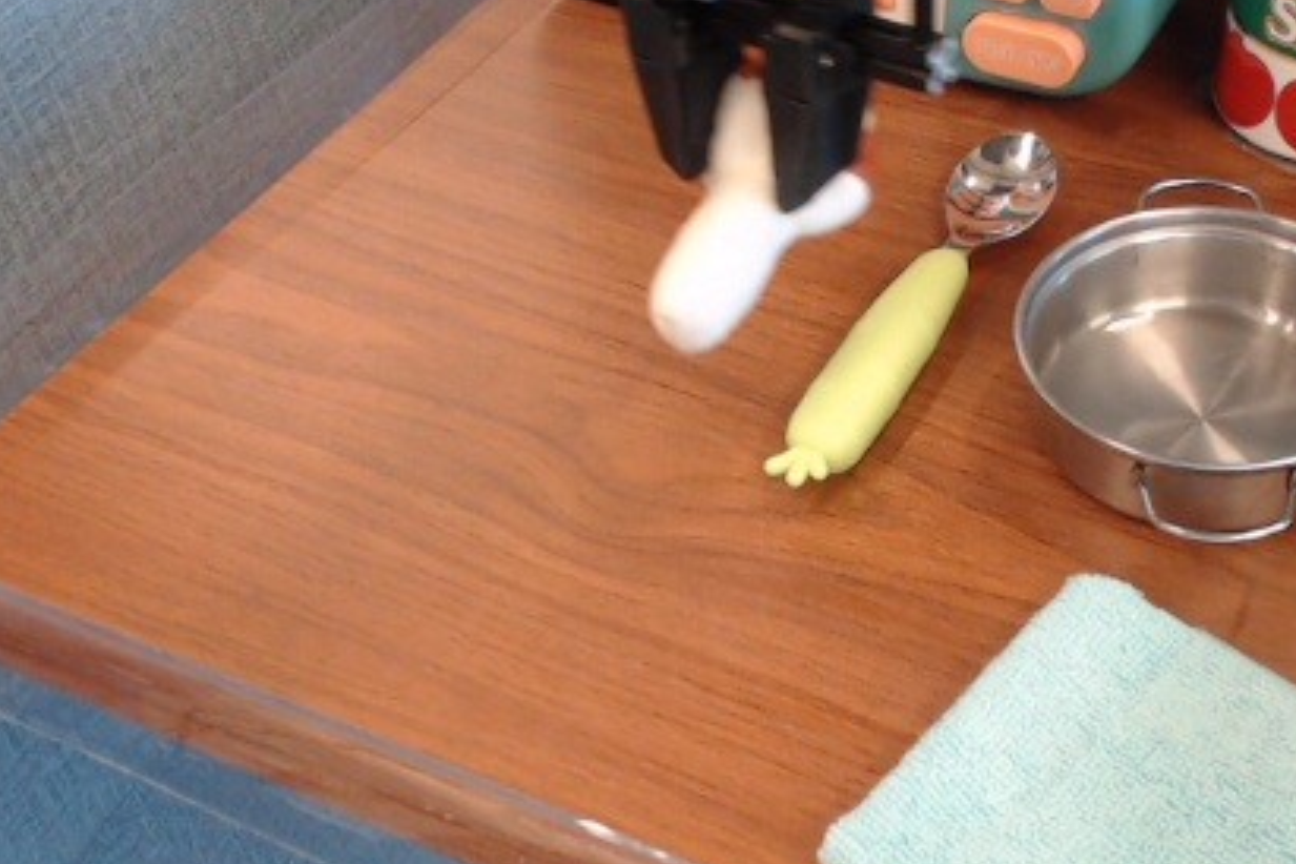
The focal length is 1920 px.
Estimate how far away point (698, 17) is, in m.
0.45
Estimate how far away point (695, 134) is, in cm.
47.0
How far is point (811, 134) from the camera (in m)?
0.44
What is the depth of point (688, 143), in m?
0.47
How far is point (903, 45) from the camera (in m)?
0.42
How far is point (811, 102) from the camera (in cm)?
43.4
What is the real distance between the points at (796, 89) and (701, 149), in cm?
4.8
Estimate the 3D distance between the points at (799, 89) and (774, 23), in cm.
1.8
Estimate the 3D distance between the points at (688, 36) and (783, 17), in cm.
2.9
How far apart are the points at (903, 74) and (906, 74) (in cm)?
0.1
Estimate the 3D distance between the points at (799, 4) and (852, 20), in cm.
1.7
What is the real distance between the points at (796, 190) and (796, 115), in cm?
2.2
